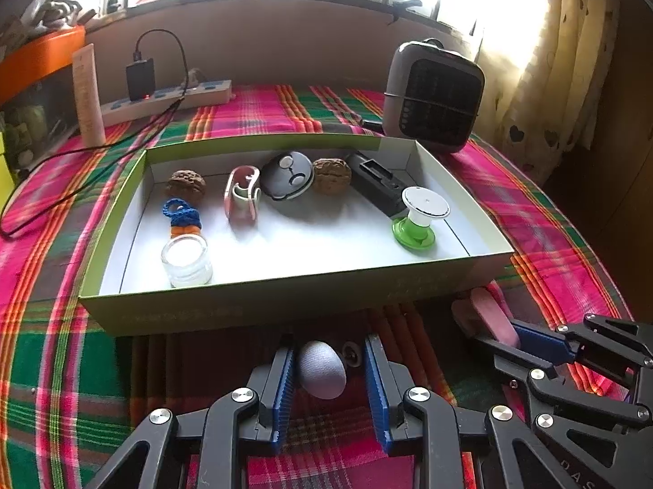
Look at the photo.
A gripper closing on the white ball @ (323, 376) needs an opening of about 1.8 centimeters.
The segment joining the white ball @ (323, 376) and the green-rimmed white box @ (315, 254) has a length of 8.6 centimeters.
The distance from the camera to the green-rimmed white box @ (315, 254) comes out to 17.0 centimeters.
